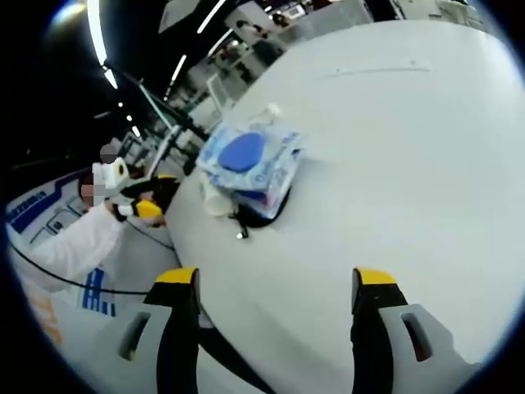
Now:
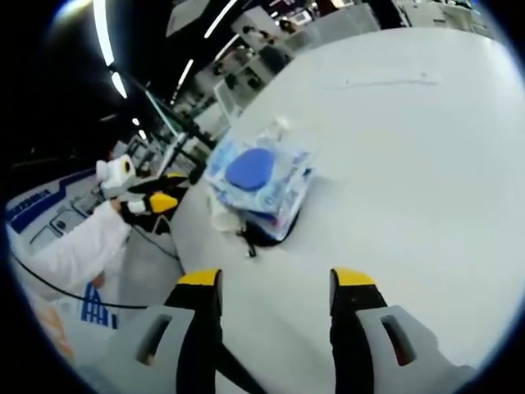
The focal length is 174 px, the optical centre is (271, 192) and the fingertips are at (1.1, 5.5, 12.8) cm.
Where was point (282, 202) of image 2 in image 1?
[272, 179]
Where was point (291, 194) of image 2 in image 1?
[281, 173]
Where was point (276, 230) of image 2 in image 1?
[266, 208]
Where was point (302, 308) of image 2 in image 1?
[293, 289]
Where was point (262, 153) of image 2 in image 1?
[254, 136]
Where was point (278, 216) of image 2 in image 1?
[268, 193]
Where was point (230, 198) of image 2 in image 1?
[222, 180]
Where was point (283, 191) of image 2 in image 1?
[273, 168]
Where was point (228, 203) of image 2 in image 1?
[220, 185]
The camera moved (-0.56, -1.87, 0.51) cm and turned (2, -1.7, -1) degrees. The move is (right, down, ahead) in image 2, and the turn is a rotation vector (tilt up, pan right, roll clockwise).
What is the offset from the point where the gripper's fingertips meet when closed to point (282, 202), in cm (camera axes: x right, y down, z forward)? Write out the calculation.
Same point in image 1: (272, 179)
Lens distortion: small
With the camera's turn undone = (272, 179) rotated by (-2, 1.7, 1) degrees = (277, 185)
Shift in y = 185 - 202 = -17 px
Pixels from centre = 185 - 192 = -7 px
Depth = (focal length * move down - pixels from centre * move ahead) / shift = (174 * (-1.87) - (-7) * 0.51) / (-17) = (-325.38 - (-3.57)) / (-17) = -321.81 / (-17) = 18.9 cm
Right of the camera = (x - centre x) * depth / focal length = (282 - 271) * 18.9 / 174 = 1.2 cm
Down from the camera = (y - centre y) * depth / focal length = (202 - 192) * 18.9 / 174 = 1.1 cm
From the fingertips = (right, down, depth) - fingertips = (1.2, 1.1, 18.9) - (1.1, 5.5, 12.8) = (0.1, -4.4, 6.1) cm
If I closed now, would that point be between the fingertips? no
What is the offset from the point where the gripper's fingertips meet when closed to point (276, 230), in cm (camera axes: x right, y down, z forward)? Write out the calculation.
Same point in image 1: (266, 208)
Lens distortion: small
With the camera's turn undone = (266, 208) rotated by (-2, 1.7, 1) degrees = (271, 214)
Shift in y = 214 - 230 = -16 px
Pixels from centre = 214 - 192 = 22 px
Depth = (focal length * move down - pixels from centre * move ahead) / shift = (174 * (-1.87) - 22 * 0.51) / (-16) = (-325.38 - 11.22) / (-16) = -336.6 / (-16) = 21.0 cm
Right of the camera = (x - centre x) * depth / focal length = (276 - 271) * 21.0 / 174 = 0.6 cm
Down from the camera = (y - centre y) * depth / focal length = (230 - 192) * 21.0 / 174 = 4.6 cm
From the fingertips = (right, down, depth) - fingertips = (0.6, 4.6, 21.0) - (1.1, 5.5, 12.8) = (-0.5, -0.9, 8.2) cm
If I closed now, would that point be between the fingertips? no
